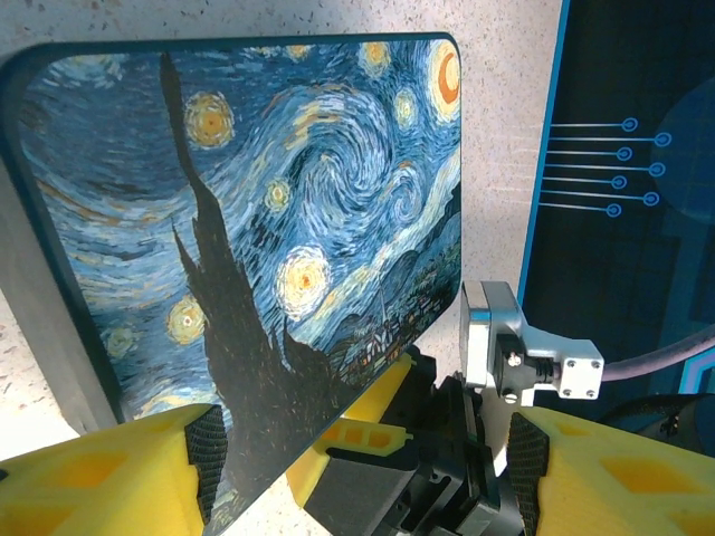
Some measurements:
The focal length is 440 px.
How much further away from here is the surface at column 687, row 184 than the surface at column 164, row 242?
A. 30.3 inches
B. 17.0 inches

B. 17.0 inches

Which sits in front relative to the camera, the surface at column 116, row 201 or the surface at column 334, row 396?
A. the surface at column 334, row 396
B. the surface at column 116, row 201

B. the surface at column 116, row 201

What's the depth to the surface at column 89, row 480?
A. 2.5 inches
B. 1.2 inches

A. 2.5 inches

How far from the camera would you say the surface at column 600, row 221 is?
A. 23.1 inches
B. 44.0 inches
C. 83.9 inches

A. 23.1 inches

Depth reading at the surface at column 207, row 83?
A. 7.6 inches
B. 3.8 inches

B. 3.8 inches

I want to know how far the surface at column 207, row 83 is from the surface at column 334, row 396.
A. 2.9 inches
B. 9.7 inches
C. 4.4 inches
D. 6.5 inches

C. 4.4 inches

